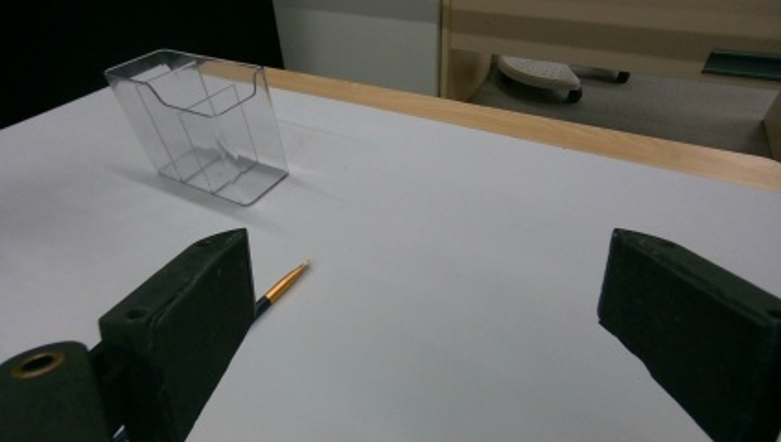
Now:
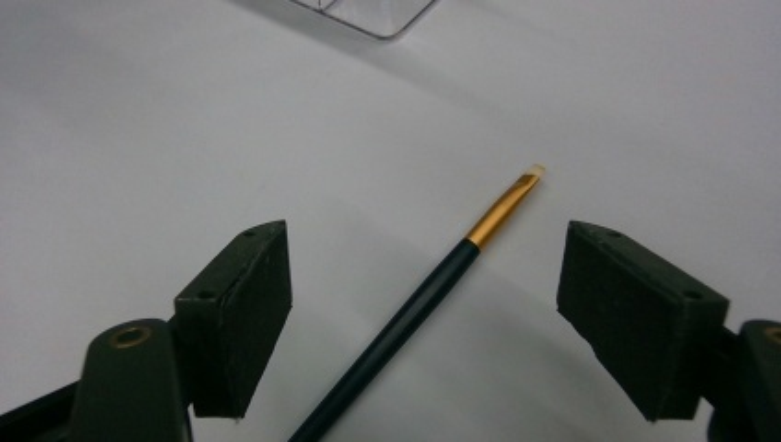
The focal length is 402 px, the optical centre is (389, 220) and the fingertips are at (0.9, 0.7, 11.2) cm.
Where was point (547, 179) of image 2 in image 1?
[314, 266]
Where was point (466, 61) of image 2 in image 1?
[288, 214]
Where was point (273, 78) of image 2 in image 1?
[180, 230]
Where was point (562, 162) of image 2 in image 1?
[327, 258]
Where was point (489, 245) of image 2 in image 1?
[277, 300]
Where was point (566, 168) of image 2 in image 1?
[324, 260]
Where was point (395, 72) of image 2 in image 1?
[248, 221]
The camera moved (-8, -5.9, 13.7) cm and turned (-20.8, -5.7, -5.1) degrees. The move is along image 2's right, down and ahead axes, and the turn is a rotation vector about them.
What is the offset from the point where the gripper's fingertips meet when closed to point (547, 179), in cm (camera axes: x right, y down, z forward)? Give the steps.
In image 1: (314, 266)
Lens distortion: small
Without the rotation = (314, 266) rotated by (20.8, 5.7, 5.1) degrees = (356, 113)
Disparity in x = 356 - 547 = -191 px
Pixels from centre = 356 - 389 = -33 px
Depth = (focal length * move right - pixels from centre * move ahead) / disparity = (402 * (-8) - (-33) * 13.7) / (-191) = (-3216 - (-452.1)) / (-191) = -2763.9 / (-191) = 14.5 cm
Right of the camera = (x - centre x) * depth / focal length = (547 - 389) * 14.5 / 402 = 5.7 cm
Down from the camera = (y - centre y) * depth / focal length = (179 - 220) * 14.5 / 402 = -1.5 cm
Offset = (right, down, depth) - fingertips = (5.7, -1.5, 14.5) - (0.9, 0.7, 11.2) = (4.8, -2.2, 3.3) cm
Between the fingers? no
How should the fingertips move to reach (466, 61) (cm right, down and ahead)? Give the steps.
In image 1: (288, 214)
Lens distortion: small
Without the rotation = (288, 214) rotated by (20.8, 5.7, 5.1) degrees = (332, 54)
Disparity in x = 332 - 466 = -134 px
Pixels from centre = 332 - 389 = -57 px
Depth = (focal length * move right - pixels from centre * move ahead) / disparity = (402 * (-8) - (-57) * 13.7) / (-134) = (-3216 - (-780.9)) / (-134) = -2435.1 / (-134) = 18.2 cm
Right of the camera = (x - centre x) * depth / focal length = (466 - 389) * 18.2 / 402 = 3.5 cm
Down from the camera = (y - centre y) * depth / focal length = (61 - 220) * 18.2 / 402 = -7.2 cm
Offset = (right, down, depth) - fingertips = (3.5, -7.2, 18.2) - (0.9, 0.7, 11.2) = (2.6, -7.9, 7.0) cm
Between the fingers? no
